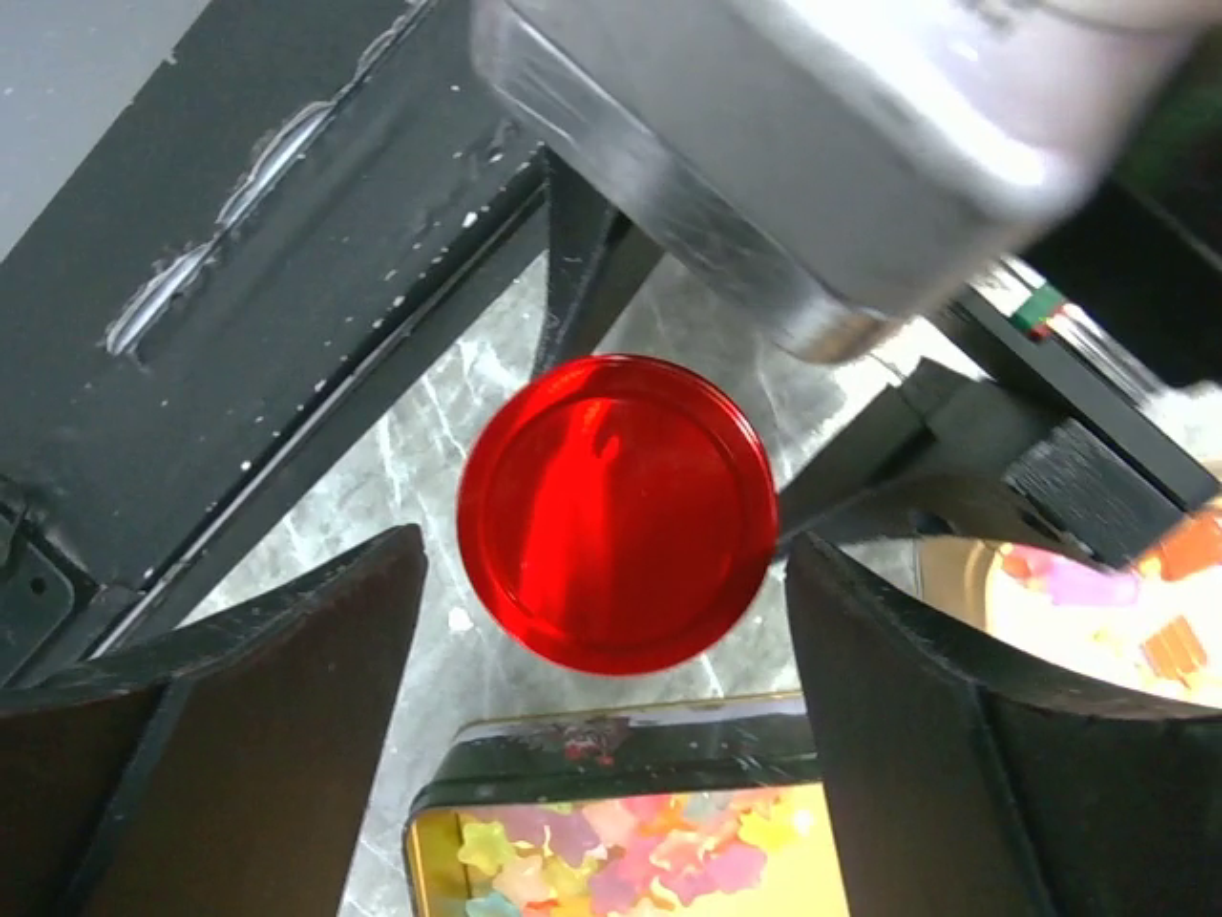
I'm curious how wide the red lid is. 2.4 in
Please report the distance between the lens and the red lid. 5.6 in
